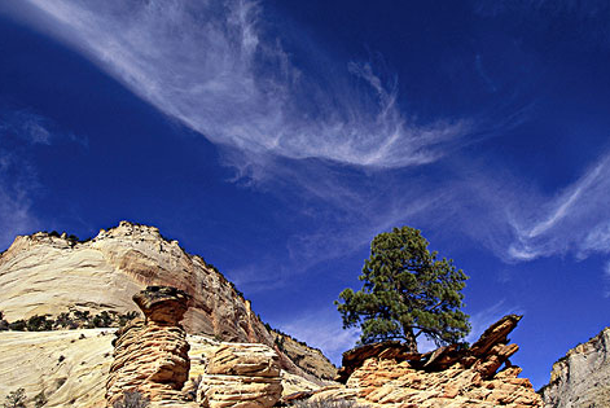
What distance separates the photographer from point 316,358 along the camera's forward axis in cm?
7548

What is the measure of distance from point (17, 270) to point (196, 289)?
24517 mm

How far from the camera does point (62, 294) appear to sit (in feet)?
152

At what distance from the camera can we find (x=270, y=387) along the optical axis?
8598 millimetres

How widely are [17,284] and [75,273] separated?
717cm

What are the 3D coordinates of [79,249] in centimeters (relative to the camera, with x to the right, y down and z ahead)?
(-3397, 706, 5748)

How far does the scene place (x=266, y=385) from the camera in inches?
338

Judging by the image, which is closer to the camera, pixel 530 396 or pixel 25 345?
pixel 530 396

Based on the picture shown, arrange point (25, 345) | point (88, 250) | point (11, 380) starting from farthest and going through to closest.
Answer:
1. point (88, 250)
2. point (25, 345)
3. point (11, 380)

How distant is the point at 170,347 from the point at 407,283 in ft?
39.6

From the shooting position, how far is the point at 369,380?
14490mm

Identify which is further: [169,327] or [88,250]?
[88,250]

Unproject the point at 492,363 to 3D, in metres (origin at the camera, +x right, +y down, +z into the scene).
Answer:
(7.16, 6.11, 14.00)

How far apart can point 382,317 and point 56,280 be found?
47.3 meters

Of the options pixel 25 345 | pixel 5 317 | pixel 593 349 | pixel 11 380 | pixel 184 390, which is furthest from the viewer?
pixel 5 317

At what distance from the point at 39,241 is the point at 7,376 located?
48965 millimetres

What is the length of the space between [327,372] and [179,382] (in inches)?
2514

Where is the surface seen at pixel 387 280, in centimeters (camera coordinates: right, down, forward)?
(445, 416, 1996)

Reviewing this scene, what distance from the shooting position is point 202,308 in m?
57.8

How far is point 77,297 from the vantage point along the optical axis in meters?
46.5

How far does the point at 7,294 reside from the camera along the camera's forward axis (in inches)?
1906

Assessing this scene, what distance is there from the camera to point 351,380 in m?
14.9

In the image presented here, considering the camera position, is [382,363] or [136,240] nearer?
[382,363]
